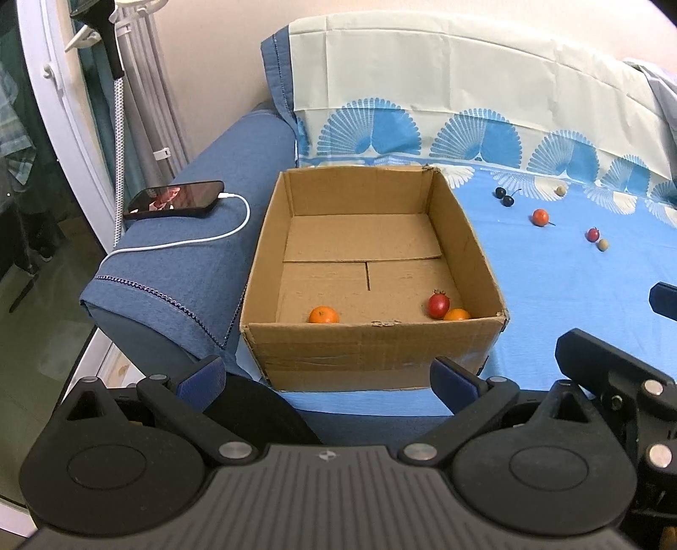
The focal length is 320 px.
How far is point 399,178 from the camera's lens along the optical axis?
21.14 inches

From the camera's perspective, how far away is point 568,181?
2.256 ft

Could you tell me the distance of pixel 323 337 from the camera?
31.1cm

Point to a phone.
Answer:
[176,199]

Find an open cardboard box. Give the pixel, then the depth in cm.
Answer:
[372, 351], 32.6 cm

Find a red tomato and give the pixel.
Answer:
(438, 303)

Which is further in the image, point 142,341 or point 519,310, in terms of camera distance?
point 519,310

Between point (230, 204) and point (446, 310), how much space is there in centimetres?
34.3

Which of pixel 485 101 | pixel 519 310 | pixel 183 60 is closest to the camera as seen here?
pixel 519 310

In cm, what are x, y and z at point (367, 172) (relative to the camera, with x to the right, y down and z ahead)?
(6.7, -19.6, 53.4)

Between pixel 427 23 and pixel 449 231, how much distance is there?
0.570 m

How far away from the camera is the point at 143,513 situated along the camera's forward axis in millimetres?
35

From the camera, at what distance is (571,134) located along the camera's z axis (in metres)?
0.632

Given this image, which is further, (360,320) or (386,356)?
(360,320)

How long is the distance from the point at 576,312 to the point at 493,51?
0.658m

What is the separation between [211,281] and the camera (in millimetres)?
376

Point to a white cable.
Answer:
[204,239]

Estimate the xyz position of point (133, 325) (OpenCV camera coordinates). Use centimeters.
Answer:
(-22.2, 4.8, 30.3)

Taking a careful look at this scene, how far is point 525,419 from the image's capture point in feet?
0.253

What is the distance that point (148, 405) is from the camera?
0.259 ft

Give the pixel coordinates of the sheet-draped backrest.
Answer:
(466, 85)

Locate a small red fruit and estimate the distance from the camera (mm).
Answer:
(593, 234), 526 mm

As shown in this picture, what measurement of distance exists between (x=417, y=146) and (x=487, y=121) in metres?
0.211
